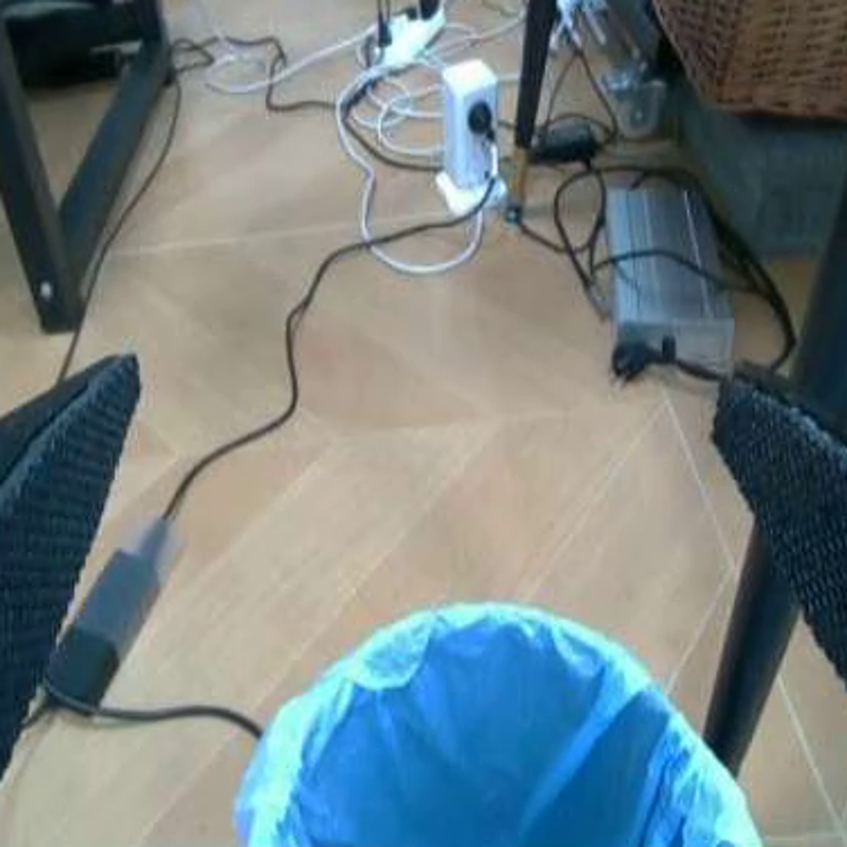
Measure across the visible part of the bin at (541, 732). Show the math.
Physical size ≈ 22.1 cm
Opposite edges: (267, 729), (695, 734)
Size in the image = sqrt((695 - 267)^2 + (734 - 729)^2) = 428 px
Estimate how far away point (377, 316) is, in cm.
105.2
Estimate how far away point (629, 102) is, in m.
1.28
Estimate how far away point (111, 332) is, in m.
1.09
